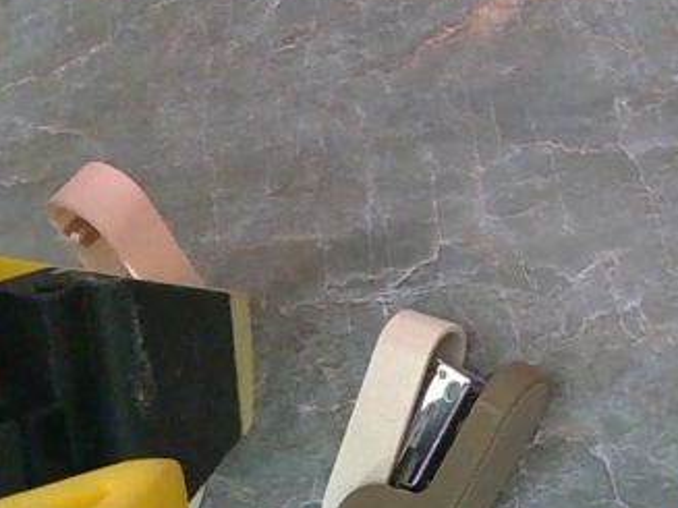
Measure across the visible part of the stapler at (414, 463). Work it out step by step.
Actual span ≈ 4.0 cm
Edge pixels: (346, 430), (493, 503)
Apparent span = sqrt((493 - 346)^2 + (503 - 430)^2) = 164 px
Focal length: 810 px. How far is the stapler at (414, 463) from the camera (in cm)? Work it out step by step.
Depth = focal length * actual span / apparent span = 810 * 4.0 / 164 = 19.8 cm
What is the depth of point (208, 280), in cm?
26.2
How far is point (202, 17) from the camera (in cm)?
29.4
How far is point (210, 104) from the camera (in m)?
0.282
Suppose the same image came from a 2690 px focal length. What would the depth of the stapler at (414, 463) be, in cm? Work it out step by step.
Depth = focal length * actual span / apparent span = 2690 * 4.0 / 164 = 65.6 cm
